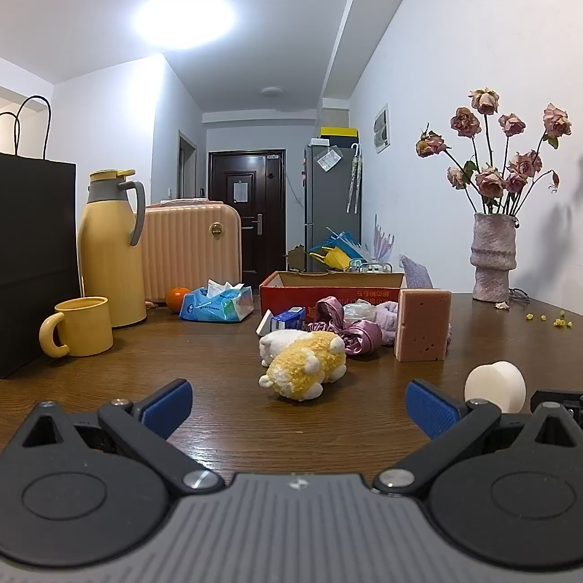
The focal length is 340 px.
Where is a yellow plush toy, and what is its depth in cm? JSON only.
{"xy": [315, 359], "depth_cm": 33.8}
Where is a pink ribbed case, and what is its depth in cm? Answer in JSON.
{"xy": [185, 250], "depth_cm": 73.9}
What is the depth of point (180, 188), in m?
3.762
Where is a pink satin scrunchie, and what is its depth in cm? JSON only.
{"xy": [363, 337], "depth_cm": 44.4}
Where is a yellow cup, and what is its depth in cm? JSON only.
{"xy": [81, 320], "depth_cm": 42.7}
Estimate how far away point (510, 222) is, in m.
0.745
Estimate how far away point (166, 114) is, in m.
2.829
